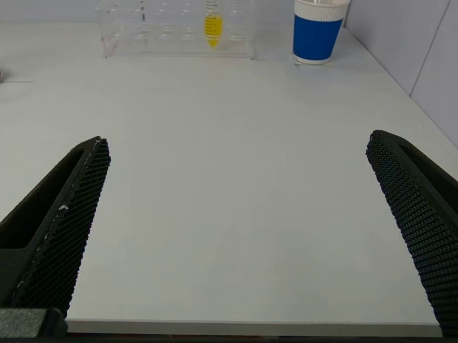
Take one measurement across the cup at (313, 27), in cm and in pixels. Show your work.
True size ≈ 6.4 cm
Opposite edges: (294, 27), (339, 28)
Apparent size = √((339 - 294)² + (28 - 27)²) = 45 px
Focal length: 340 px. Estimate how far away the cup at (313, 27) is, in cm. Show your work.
Distance = focal length · true size / apparent size = 340 · 6.4 / 45 = 48.4 cm
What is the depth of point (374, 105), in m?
0.430
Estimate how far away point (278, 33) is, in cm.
63.3
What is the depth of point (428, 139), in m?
0.373
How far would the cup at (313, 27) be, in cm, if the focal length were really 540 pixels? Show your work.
Distance = focal length · true size / apparent size = 540 · 6.4 / 45 = 76.8 cm
